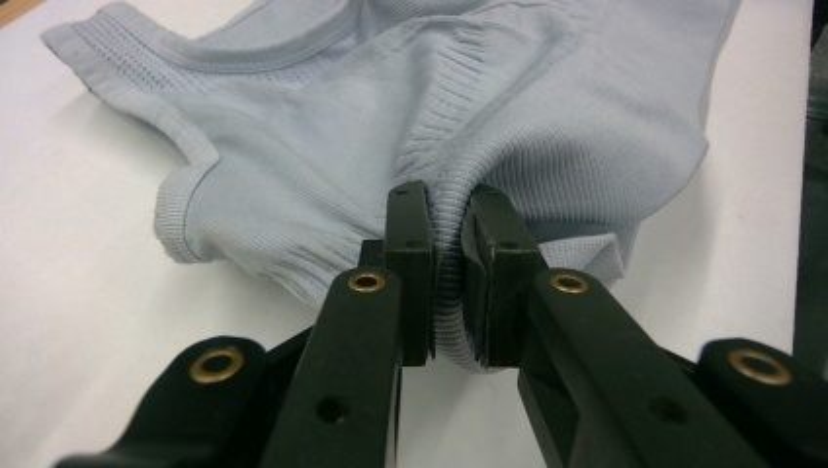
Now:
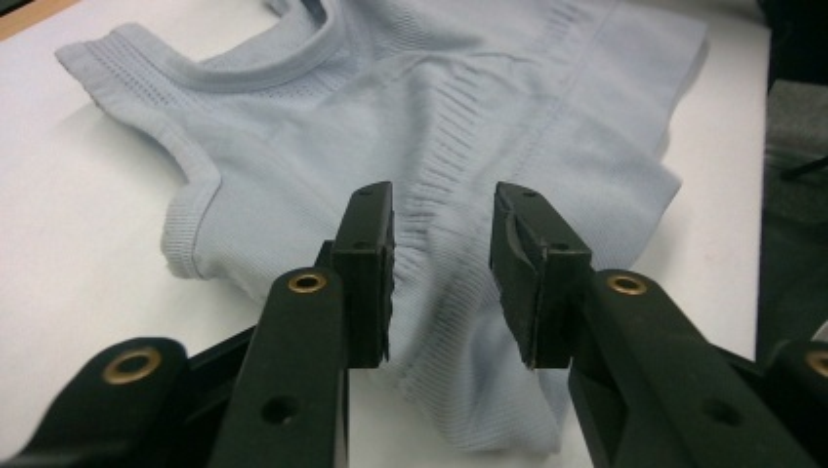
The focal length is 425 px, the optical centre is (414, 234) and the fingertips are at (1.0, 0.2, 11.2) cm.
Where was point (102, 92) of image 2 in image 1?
[95, 78]
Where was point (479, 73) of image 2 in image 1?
[483, 28]
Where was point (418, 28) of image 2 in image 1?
out of view
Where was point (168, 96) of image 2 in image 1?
[163, 79]
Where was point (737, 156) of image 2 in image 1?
[779, 105]
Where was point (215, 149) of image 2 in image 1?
[213, 128]
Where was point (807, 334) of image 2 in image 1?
out of view
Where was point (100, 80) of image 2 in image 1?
[92, 65]
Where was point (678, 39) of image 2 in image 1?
out of view
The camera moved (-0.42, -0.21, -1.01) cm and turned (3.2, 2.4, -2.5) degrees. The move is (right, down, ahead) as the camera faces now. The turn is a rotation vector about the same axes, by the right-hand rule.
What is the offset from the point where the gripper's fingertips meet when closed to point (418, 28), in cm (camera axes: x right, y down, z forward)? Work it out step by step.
Same point in image 1: out of view, so can't triangulate
Estimated depth ≈ 24.3 cm
Right of the camera = (x − centre x) × depth ÷ focal length = (418 − 414) × 24.3 ÷ 425 = 0.2 cm
Down from the camera = (y − centre y) × depth ÷ focal length = (28 − 234) × 24.3 ÷ 425 = -11.8 cm
From the fingertips = (right, down, depth) − fingertips = (0.2, -11.8, 24.3) − (1.0, 0.2, 11.2) = (-0.8, -12.0, 13.1) cm
Would closing now pinch that exact spot? no
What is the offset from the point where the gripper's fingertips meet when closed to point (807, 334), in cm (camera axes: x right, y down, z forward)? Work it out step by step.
Same point in image 1: out of view, so can't triangulate
Estimated depth ≈ 23.2 cm
Right of the camera ≈ 21.7 cm
Down from the camera ≈ 5.5 cm
From the fingertips = (right, down, depth) − fingertips = (21.7, 5.5, 23.2) − (1.0, 0.2, 11.2) = (20.7, 5.3, 12.0) cm
Would closing now pinch that exact spot? no
